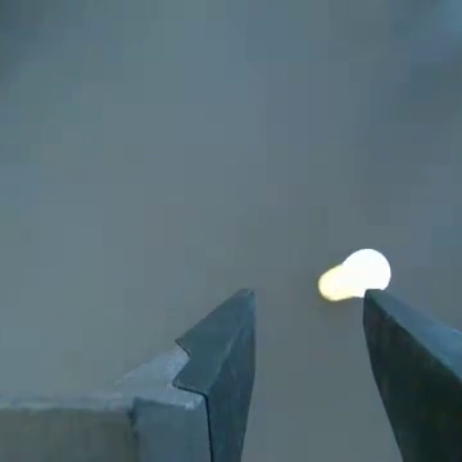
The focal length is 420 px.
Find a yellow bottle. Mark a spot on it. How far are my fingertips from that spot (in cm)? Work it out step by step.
Where the fingertips would meet: pixel (308, 307), depth ~ 11.0 cm
Yellow bottle: pixel (354, 275), depth ~ 24.3 cm
Forward = object depth - fingertip depth = 24.3 - 11.0 = 13.3 cm
Right of the fingertips ~ 3.9 cm
Down from the fingertips ~ 0.4 cm
Total distance = sqrt(forward**2 + right**2 + down**2) = sqrt(13.3**2 + 3.9**2 + 0.4**2) = 13.9 cm
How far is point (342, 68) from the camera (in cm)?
34.8
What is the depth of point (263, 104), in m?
0.33
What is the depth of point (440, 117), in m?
0.35
